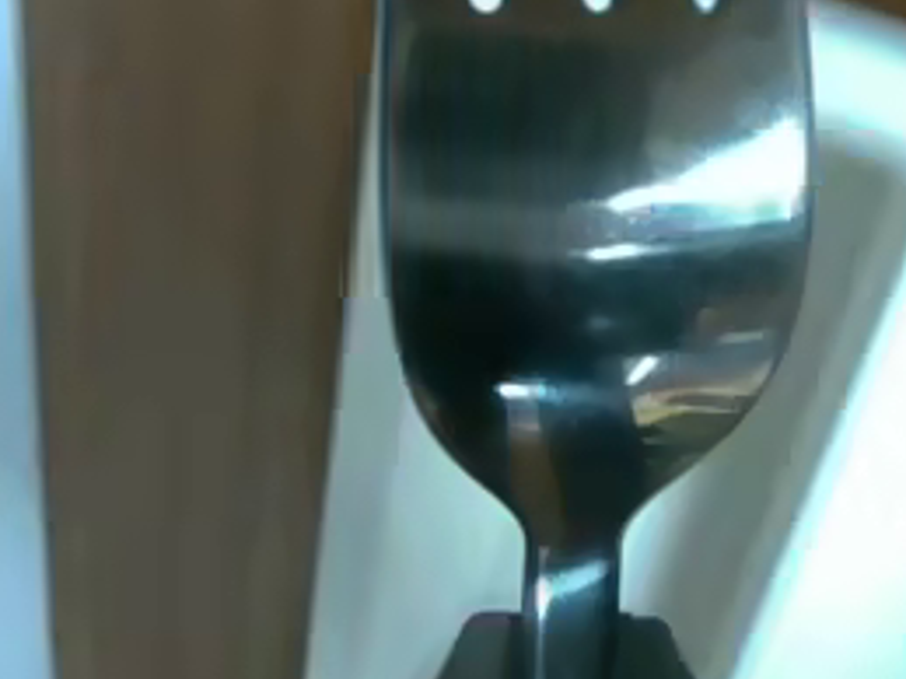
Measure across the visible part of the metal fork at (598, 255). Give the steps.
Actual size ≈ 3.1 cm
Edge pixels: (390, 255), (806, 255)
Apparent size = 806 - 390 = 416 px
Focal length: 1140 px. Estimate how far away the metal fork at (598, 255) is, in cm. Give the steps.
Depth = focal length * actual size / apparent size = 1140 * 3.1 / 416 = 8.5 cm
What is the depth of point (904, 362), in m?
0.214
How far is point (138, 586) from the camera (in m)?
0.467
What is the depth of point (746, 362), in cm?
8.8
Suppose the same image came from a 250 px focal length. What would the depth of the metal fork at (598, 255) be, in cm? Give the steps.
Depth = focal length * actual size / apparent size = 250 * 3.1 / 416 = 1.9 cm
